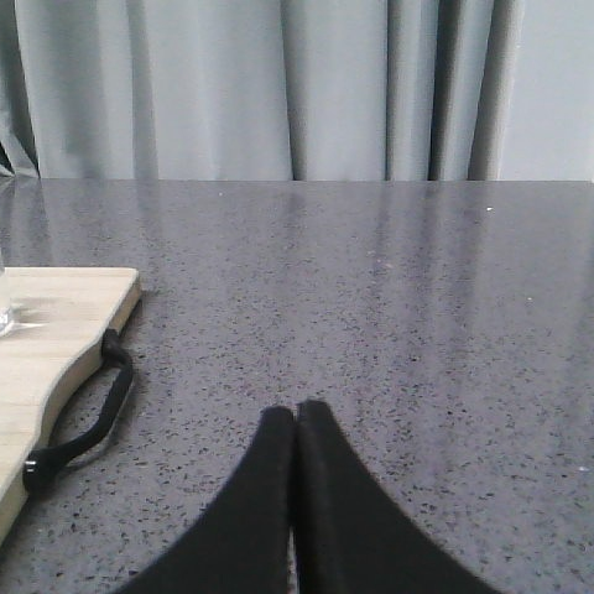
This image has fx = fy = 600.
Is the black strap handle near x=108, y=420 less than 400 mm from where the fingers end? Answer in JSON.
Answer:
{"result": true}
